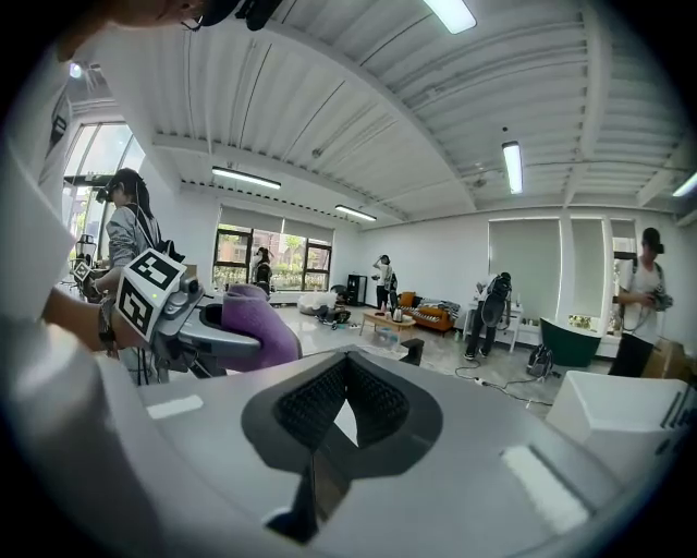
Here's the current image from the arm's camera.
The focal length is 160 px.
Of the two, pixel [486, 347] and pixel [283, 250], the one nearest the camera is pixel [486, 347].
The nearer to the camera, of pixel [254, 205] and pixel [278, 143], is pixel [278, 143].
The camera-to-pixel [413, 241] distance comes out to 4.3 m.
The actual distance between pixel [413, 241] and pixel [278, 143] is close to 3.8 m.
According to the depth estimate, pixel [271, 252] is 4.3 m from the camera.
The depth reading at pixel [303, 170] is 2.5 m.
